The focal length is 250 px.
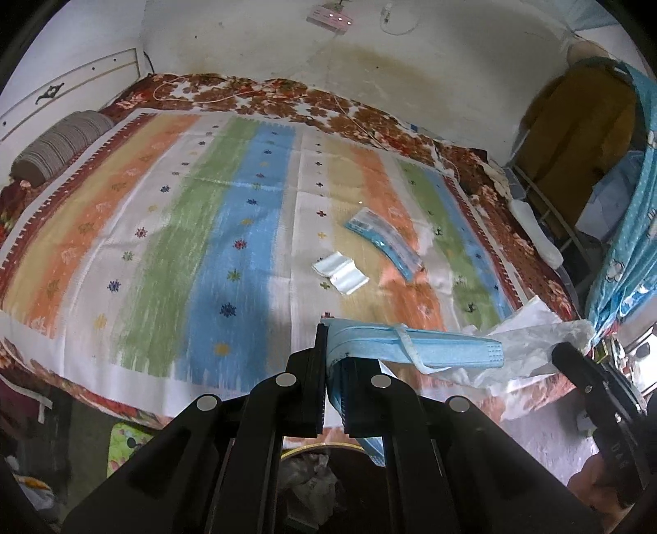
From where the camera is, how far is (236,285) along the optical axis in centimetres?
35.1

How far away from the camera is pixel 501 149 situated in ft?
3.605

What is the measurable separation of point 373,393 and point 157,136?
32.36 inches

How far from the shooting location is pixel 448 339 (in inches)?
4.01

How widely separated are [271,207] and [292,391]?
0.448 metres

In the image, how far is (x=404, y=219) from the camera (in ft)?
1.951

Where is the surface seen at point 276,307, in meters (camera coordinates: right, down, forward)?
(-0.079, 0.051, 0.349)

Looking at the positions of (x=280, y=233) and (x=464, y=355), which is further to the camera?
(x=280, y=233)

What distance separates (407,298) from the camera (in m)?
0.446

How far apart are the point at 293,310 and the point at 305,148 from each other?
0.529 m

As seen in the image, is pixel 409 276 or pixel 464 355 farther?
pixel 409 276

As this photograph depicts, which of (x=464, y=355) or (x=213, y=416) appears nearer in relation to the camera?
(x=213, y=416)

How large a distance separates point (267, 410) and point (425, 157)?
113.1cm

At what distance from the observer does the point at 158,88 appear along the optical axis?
0.684 metres

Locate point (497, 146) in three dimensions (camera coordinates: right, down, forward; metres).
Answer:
(0.943, -0.719, 1.087)

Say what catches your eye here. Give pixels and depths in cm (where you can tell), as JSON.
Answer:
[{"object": "blue-edged clear wrapper", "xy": [386, 242]}, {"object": "small folded white packet", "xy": [338, 277], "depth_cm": 41.5}, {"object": "striped bedspread", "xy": [164, 229], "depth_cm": 36.0}, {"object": "blue face mask", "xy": [415, 349], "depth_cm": 9.2}, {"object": "grey pillow", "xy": [57, 143]}, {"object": "rack", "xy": [545, 200]}]

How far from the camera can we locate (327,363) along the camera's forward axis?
3.56 inches

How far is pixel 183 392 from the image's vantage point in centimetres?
23.5
